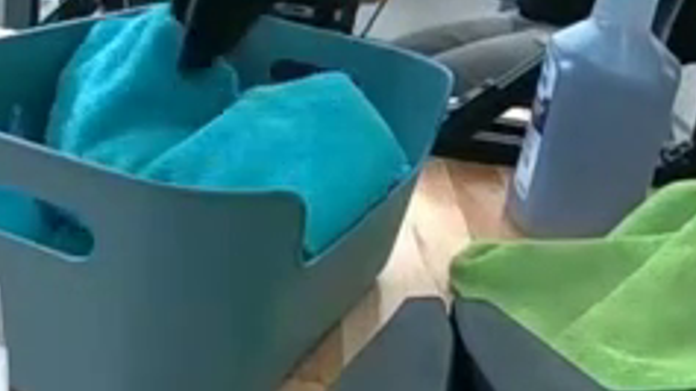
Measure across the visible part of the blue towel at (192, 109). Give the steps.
True size ≈ 16.9 cm
Opposite edges: (70, 59), (388, 190)
Apparent size = √((388 - 70)² + (190 - 59)²) = 344 px
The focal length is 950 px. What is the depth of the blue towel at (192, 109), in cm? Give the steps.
Depth = focal length · true size / apparent size = 950 · 16.9 / 344 = 46.7 cm
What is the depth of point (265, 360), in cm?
41.0
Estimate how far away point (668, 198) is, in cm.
60.3
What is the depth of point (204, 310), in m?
0.369
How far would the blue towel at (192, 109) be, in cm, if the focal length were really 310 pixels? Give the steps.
Depth = focal length · true size / apparent size = 310 · 16.9 / 344 = 15.2 cm
